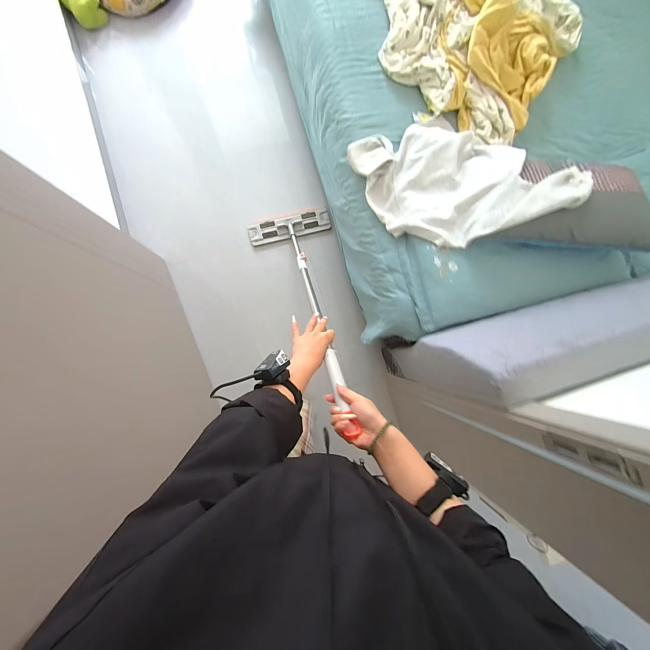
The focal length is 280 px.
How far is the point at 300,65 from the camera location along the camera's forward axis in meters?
1.17

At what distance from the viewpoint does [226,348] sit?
4.470 feet

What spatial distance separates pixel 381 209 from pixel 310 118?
65.3cm

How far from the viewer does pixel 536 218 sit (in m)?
0.78

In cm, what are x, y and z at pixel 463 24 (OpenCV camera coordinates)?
(46.8, -101.5, 95.5)

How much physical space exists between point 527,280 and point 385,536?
93.8cm

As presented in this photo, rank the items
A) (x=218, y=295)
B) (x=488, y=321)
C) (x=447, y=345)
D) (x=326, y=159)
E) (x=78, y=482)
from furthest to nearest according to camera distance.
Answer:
(x=218, y=295) → (x=326, y=159) → (x=488, y=321) → (x=447, y=345) → (x=78, y=482)

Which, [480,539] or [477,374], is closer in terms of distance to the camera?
[480,539]

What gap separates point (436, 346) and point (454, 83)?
34.21 inches

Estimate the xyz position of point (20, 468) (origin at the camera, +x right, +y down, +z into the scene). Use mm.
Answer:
(-397, 187, 368)

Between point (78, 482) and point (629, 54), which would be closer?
point (78, 482)

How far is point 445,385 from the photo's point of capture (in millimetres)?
764

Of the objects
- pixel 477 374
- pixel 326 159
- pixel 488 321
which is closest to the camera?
pixel 477 374

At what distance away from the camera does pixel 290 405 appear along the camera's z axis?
410 millimetres

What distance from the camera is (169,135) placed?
1.53 m

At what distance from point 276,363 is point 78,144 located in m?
1.47

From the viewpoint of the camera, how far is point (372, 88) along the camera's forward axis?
39.25 inches

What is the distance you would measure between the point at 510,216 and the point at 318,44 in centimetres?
93.3

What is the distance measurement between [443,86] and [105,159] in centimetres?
146.5

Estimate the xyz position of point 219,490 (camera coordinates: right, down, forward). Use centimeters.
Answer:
(-9.4, 14.7, 25.1)

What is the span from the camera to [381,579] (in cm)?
20.9

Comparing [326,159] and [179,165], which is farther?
[179,165]

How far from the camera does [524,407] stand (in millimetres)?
576
